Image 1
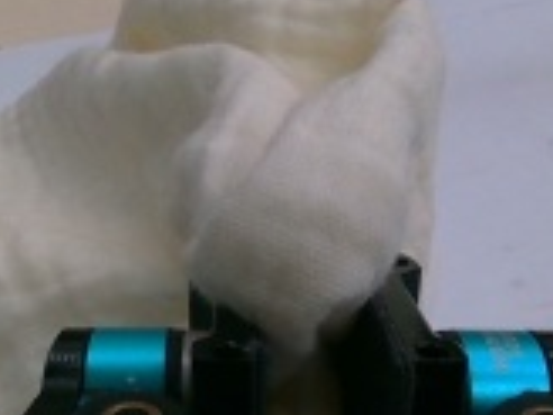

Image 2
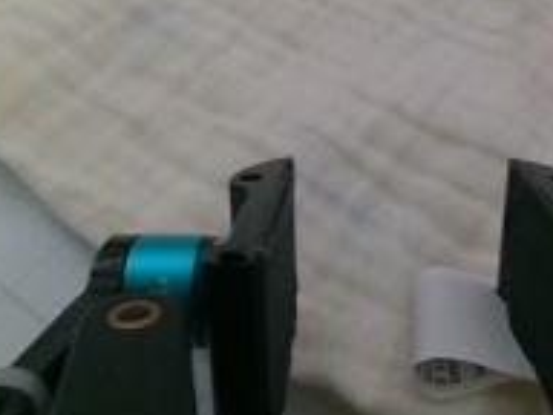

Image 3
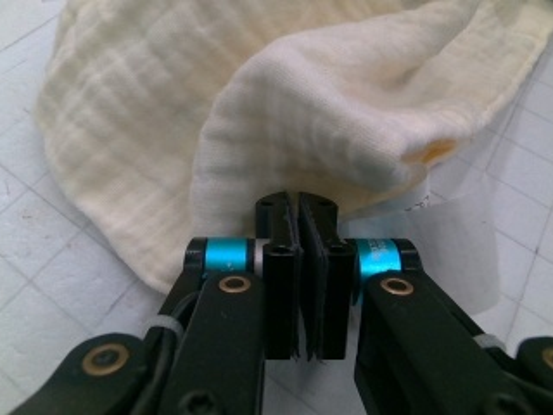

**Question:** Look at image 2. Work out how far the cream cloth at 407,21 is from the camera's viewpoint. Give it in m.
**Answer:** 0.151

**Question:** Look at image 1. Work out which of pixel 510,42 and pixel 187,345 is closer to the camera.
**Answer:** pixel 187,345

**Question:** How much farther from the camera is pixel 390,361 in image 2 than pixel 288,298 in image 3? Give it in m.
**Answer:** 0.032

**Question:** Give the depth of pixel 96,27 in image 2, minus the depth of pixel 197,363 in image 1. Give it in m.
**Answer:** 0.068

